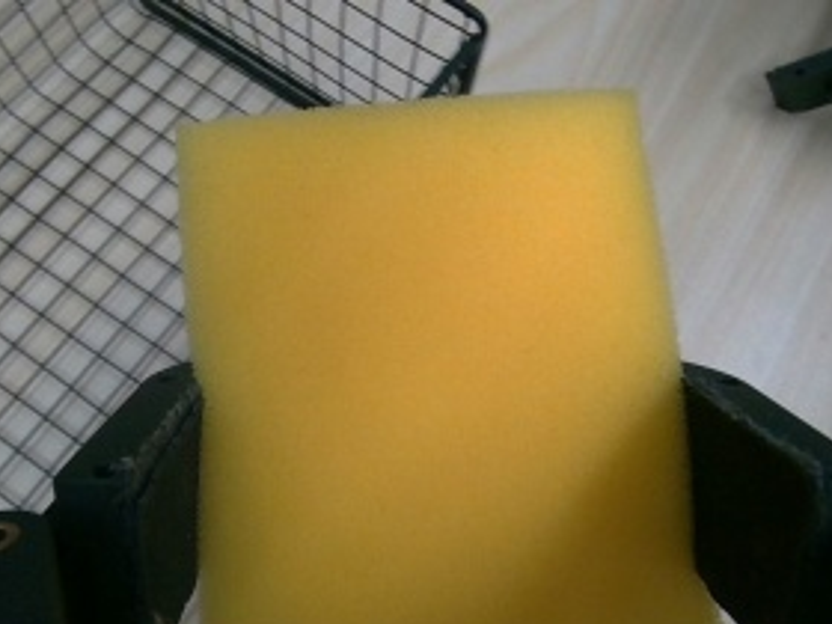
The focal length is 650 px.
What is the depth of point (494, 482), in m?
0.078
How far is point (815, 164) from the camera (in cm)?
25.6
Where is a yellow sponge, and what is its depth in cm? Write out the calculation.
Position in the image: (447, 572)
Endpoints: (206, 423), (678, 401)
Size in the image = √((678 - 206)² + (423 - 401)²) = 473 px
Physical size ≈ 6.2 cm
Depth = focal length × physical size / size in the image = 650 × 6.2 / 473 = 8.5 cm
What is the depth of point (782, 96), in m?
0.249
